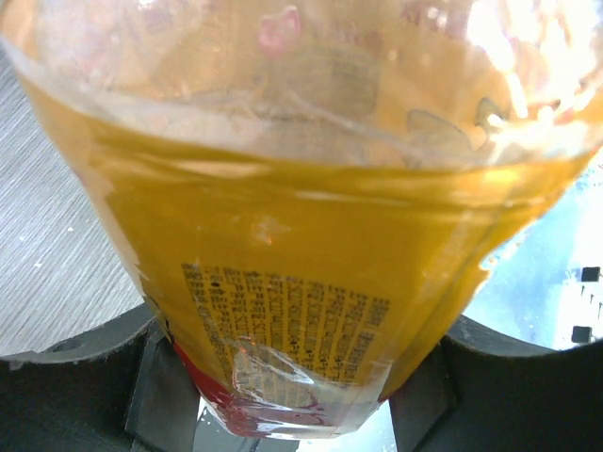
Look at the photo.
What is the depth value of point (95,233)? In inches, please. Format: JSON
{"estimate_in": 11.8}
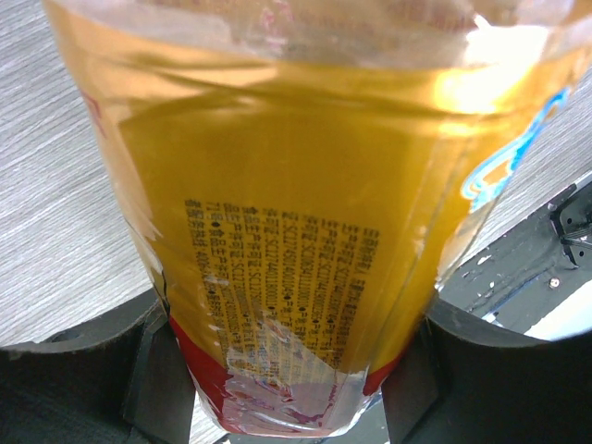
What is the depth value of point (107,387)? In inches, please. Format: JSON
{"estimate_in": 2.6}
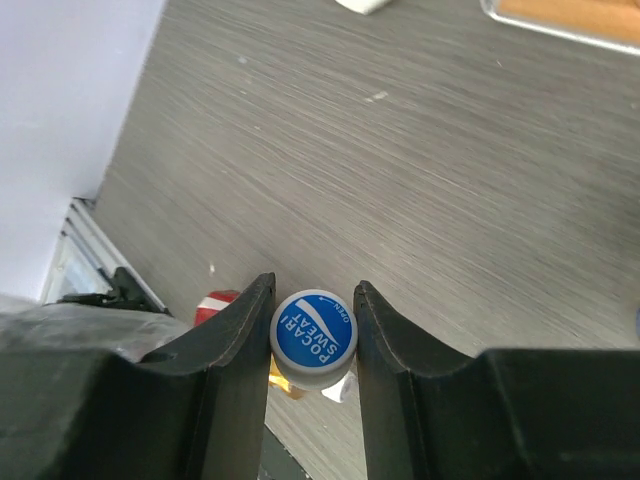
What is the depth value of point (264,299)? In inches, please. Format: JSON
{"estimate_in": 4.7}
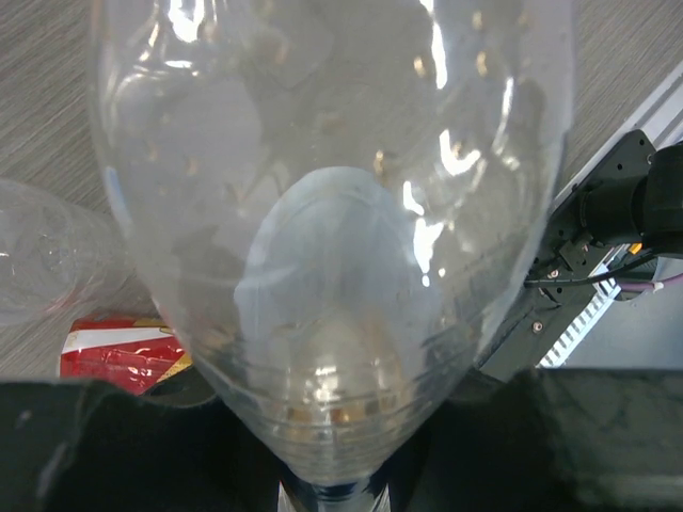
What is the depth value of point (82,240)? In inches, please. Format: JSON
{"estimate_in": 7.8}
